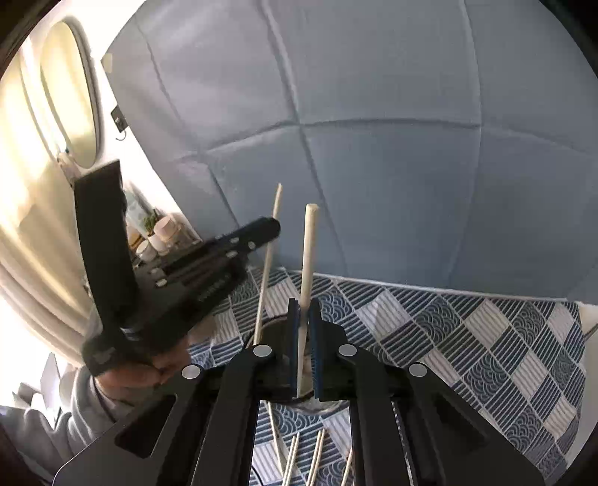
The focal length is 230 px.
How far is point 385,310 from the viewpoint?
0.392m

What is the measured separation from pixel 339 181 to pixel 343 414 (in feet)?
1.144

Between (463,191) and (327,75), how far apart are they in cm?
20.6

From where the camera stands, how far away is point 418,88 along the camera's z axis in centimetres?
16.2

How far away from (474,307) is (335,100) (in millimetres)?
413

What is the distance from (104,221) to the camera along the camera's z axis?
81mm

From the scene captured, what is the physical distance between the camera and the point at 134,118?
12.79 inches

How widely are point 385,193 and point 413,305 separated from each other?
22.8 cm

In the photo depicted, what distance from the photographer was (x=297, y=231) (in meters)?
0.403

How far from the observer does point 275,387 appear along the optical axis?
0.067 metres

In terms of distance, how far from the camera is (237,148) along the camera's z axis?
310mm

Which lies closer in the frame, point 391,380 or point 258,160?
point 391,380

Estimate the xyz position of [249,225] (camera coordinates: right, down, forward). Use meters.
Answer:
(-0.042, -0.019, 0.192)

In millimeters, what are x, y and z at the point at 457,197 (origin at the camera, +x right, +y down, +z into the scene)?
(197, -63, 229)

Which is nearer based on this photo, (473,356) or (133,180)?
(473,356)

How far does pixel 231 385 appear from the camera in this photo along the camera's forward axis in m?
0.060

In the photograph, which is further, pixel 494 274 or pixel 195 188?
pixel 195 188

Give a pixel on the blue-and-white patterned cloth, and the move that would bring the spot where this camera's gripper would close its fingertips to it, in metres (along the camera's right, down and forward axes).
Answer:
(449, 337), offset (0.262, 0.118, 0.186)

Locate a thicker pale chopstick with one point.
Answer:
(308,254)
